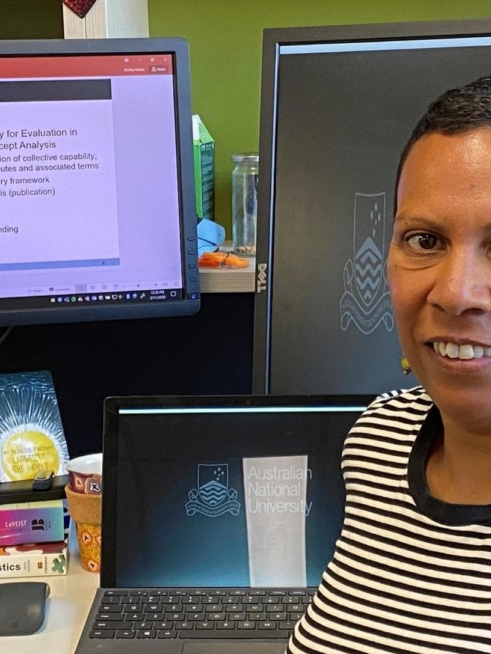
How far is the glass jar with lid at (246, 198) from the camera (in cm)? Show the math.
Edges: (245, 153), (245, 255)
Real span ≈ 15.8 cm
Span in the image = 255 − 153 = 102 px
Focal length ≈ 1100 px
Distance = focal length × real span ÷ span in the image = 1100 × 15.8 ÷ 102 = 170.4 cm
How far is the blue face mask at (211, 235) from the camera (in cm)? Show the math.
Edges: (202, 218), (202, 255)
Real span ≈ 5.5 cm
Span in the image = 255 − 218 = 37 px
Distance = focal length × real span ÷ span in the image = 1100 × 5.5 ÷ 37 = 163.5 cm
